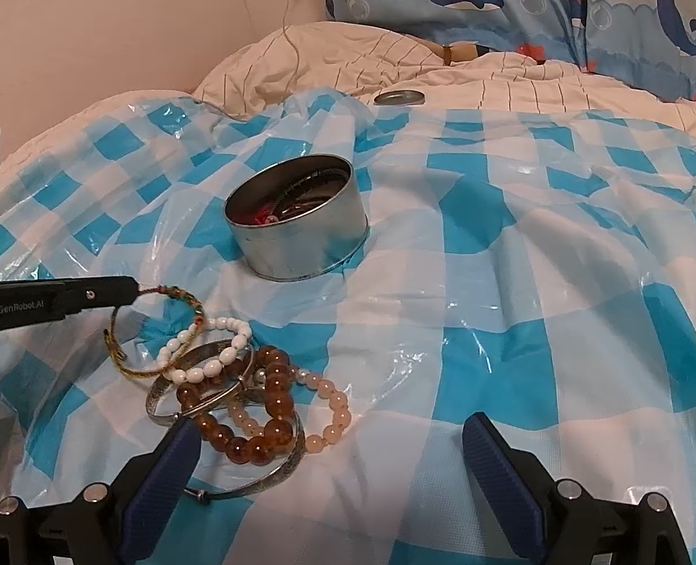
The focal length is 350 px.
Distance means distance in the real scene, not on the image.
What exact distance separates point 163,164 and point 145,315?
0.983ft

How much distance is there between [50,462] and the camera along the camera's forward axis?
0.110 meters

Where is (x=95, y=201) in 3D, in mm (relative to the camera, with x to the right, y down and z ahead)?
(-305, -111, 339)

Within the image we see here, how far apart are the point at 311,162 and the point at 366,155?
0.107 m

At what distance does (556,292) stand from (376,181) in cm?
19.8

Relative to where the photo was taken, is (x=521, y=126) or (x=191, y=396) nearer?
(x=191, y=396)

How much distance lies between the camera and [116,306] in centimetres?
18.9

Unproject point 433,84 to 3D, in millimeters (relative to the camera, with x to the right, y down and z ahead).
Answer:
(197, -461, 697)

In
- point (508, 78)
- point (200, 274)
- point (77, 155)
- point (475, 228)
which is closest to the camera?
point (475, 228)

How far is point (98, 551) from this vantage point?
0.040m

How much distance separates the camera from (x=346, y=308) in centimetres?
19.2

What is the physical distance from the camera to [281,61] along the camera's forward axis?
28.92 inches

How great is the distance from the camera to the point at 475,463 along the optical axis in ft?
0.313

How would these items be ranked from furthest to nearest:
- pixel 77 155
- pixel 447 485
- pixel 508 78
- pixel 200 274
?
1. pixel 508 78
2. pixel 77 155
3. pixel 200 274
4. pixel 447 485

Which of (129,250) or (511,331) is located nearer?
(511,331)

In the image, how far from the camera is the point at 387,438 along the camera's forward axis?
126mm

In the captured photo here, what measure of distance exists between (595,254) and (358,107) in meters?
0.405

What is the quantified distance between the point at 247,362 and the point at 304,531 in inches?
3.55

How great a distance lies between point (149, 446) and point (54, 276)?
27.7 cm

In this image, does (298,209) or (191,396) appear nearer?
(191,396)

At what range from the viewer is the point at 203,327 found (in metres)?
0.205

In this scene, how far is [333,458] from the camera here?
12.2 centimetres

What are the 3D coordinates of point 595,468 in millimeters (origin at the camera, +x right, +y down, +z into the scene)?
(88, 61, 86)
